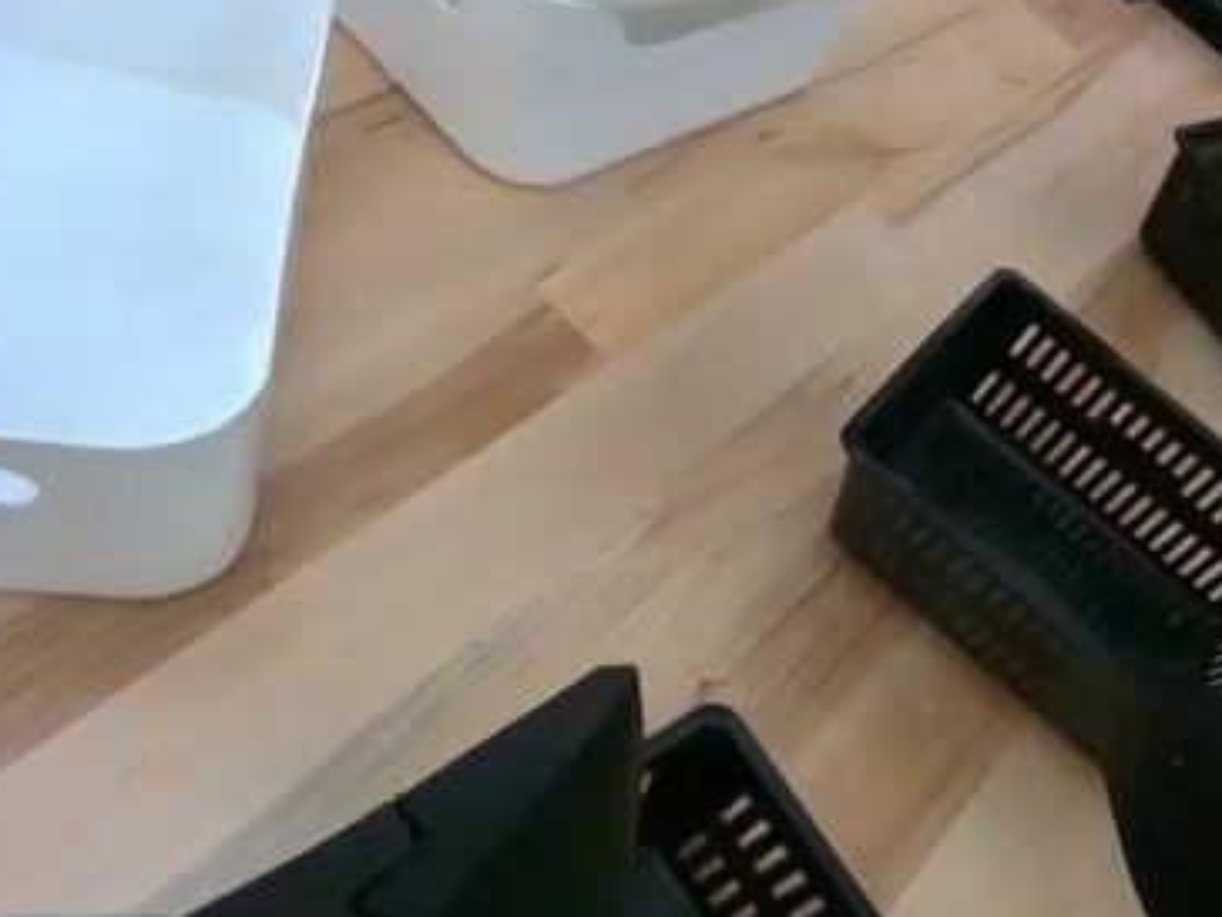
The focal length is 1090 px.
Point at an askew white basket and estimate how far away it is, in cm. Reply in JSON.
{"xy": [562, 78], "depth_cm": 34.5}
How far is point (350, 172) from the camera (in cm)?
35.9
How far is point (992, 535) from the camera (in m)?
0.38
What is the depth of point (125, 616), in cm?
26.5
